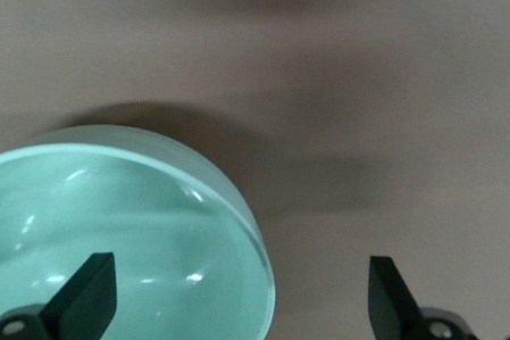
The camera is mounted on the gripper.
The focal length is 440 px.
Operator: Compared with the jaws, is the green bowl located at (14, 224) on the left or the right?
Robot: left
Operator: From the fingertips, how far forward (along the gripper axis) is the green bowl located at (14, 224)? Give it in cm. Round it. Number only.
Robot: 3
